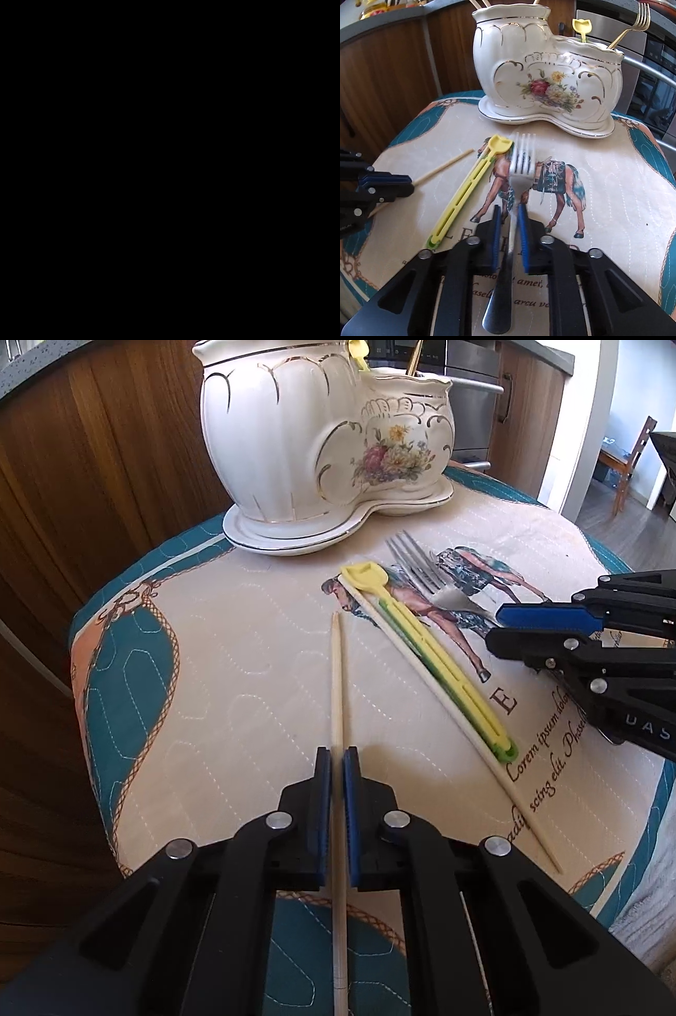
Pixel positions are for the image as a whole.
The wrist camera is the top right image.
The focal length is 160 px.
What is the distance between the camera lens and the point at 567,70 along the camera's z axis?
4.72 inches

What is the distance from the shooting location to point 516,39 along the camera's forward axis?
109mm

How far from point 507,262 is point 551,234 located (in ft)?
0.133

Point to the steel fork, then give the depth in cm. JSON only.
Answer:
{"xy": [520, 165], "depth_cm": 15.6}

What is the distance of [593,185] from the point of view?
5.43 inches

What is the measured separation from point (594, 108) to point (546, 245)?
134 millimetres

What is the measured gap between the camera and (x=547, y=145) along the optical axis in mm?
177

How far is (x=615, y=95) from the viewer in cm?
12.3

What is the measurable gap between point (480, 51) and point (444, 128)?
4.77 inches

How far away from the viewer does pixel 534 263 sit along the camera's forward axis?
6.5cm

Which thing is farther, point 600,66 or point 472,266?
point 600,66

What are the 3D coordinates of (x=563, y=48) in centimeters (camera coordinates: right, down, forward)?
(5.1, -11.2, 11.0)

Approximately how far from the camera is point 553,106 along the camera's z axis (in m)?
0.162

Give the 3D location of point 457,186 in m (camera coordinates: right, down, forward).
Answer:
(-0.048, 0.018, 0.148)

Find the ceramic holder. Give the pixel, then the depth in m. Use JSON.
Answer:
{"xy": [547, 77], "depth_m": 0.135}

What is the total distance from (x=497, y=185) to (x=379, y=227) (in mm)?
136

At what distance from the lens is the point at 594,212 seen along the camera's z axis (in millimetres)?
120

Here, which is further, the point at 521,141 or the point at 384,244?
the point at 521,141

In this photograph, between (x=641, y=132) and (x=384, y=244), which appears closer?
(x=384, y=244)
